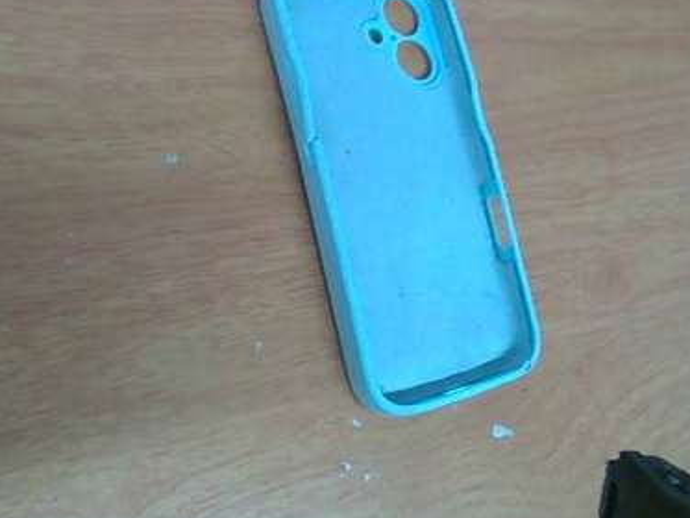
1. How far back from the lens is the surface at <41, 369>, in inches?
7.0 in
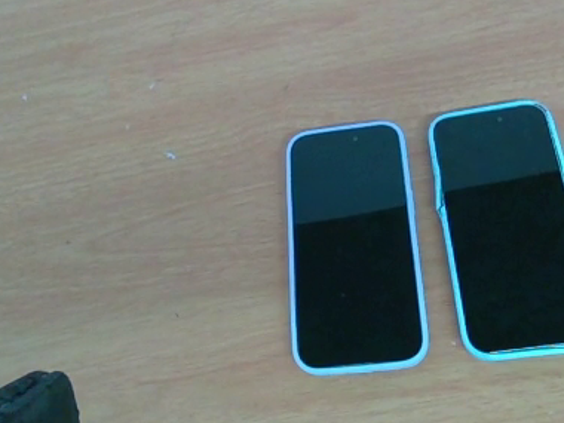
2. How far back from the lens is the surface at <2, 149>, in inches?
17.4 in
